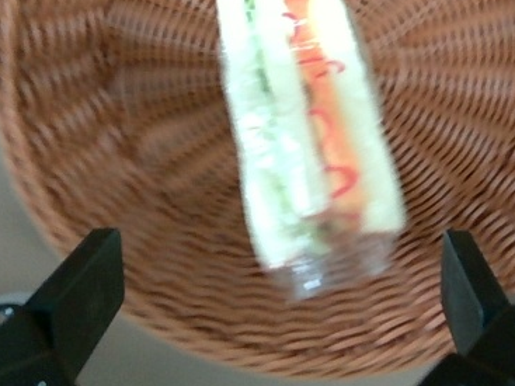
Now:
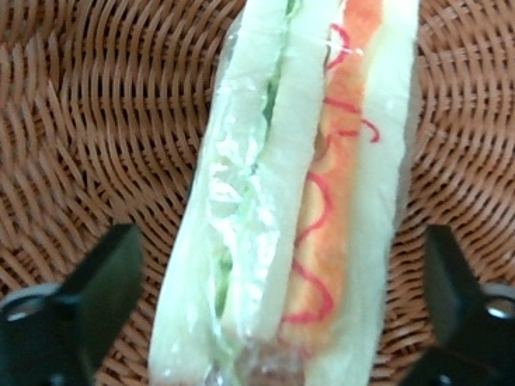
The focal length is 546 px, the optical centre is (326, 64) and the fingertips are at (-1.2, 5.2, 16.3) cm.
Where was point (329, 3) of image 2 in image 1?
[274, 2]
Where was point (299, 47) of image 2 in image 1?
[267, 39]
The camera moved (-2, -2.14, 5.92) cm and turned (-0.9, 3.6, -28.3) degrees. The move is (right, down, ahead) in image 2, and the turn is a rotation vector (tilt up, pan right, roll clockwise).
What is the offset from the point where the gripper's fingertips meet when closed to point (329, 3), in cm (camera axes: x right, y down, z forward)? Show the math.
Same point in image 1: (274, 2)
Lens distortion: small
With the camera's turn undone = (274, 2) rotated by (0.9, -3.6, 28.3) degrees = (278, -33)
Shift in x = 278 - 329 = -51 px
Pixels from centre = 278 - 326 = -48 px
Depth = (focal length * move right - pixels from centre * move ahead) / shift = (546 * (-2) - (-48) * 5.92) / (-51) = (-1092 - (-284.16)) / (-51) = -807.84 / (-51) = 15.8 cm
Right of the camera = (x - centre x) * depth / focal length = (329 - 326) * 15.8 / 546 = 0.1 cm
Down from the camera = (y - centre y) * depth / focal length = (3 - 64) * 15.8 / 546 = -1.8 cm
From the fingertips = (right, down, depth) - fingertips = (0.1, -1.8, 15.8) - (-1.2, 5.2, 16.3) = (1.3, -7.0, -0.5) cm
Is that point where the fingertips would close? no
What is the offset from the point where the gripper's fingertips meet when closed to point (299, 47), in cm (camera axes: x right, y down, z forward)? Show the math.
Same point in image 1: (267, 39)
Lens distortion: small
With the camera's turn undone = (267, 39) rotated by (0.9, -3.6, 28.3) degrees = (255, -3)
Shift in y = -3 - 47 = -50 px
Pixels from centre = -3 - 64 = -67 px
Depth = (focal length * move down - pixels from centre * move ahead) / shift = (546 * (-2.14) - (-67) * 5.92) / (-50) = (-1168.44 - (-396.64)) / (-50) = -771.8 / (-50) = 15.4 cm
Right of the camera = (x - centre x) * depth / focal length = (299 - 326) * 15.4 / 546 = -0.8 cm
Down from the camera = (y - centre y) * depth / focal length = (47 - 64) * 15.4 / 546 = -0.5 cm
From the fingertips = (right, down, depth) - fingertips = (-0.8, -0.5, 15.4) - (-1.2, 5.2, 16.3) = (0.4, -5.7, -0.9) cm
Is that point where the fingertips would close? no
